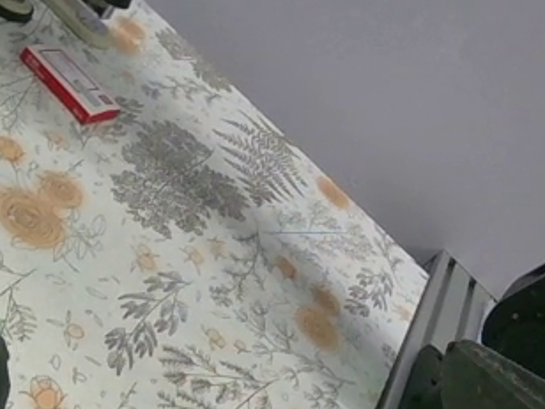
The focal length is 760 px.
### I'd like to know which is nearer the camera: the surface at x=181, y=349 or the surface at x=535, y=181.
surface at x=181, y=349

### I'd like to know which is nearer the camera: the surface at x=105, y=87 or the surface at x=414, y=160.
surface at x=105, y=87

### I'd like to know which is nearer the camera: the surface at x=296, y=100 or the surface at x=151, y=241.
surface at x=151, y=241

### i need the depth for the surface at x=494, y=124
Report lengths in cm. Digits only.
77.3

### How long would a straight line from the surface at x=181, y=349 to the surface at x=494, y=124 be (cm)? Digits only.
46.8

